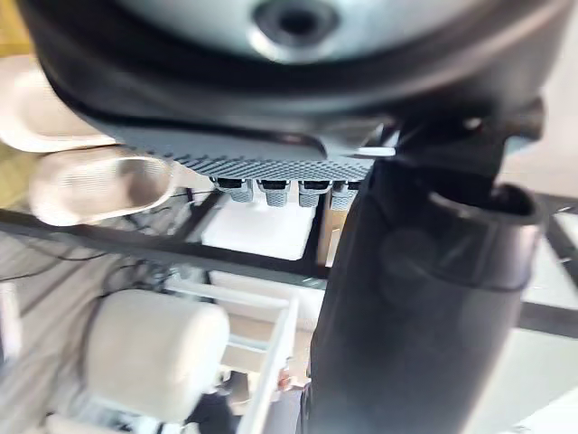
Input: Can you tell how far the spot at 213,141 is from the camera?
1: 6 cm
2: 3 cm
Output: 1: 6 cm
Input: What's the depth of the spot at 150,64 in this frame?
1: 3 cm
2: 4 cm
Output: 2: 4 cm
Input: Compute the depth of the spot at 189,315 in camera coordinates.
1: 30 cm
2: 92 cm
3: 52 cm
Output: 2: 92 cm
